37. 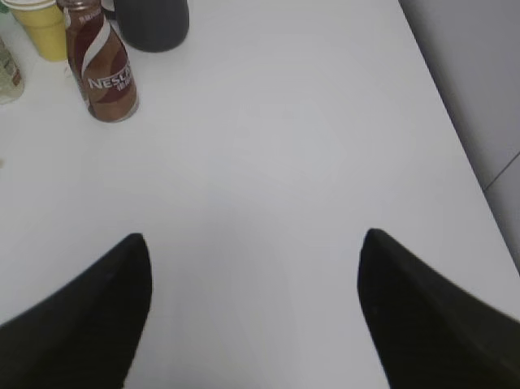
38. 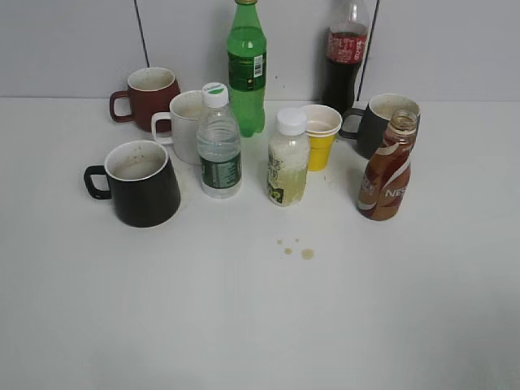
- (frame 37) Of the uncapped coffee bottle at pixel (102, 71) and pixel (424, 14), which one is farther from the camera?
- pixel (424, 14)
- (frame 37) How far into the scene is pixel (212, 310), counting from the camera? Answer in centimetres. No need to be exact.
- 33 centimetres
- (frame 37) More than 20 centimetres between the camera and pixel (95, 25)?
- yes
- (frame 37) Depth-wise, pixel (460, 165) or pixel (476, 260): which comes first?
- pixel (476, 260)
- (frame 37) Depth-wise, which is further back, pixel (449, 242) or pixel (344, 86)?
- pixel (344, 86)
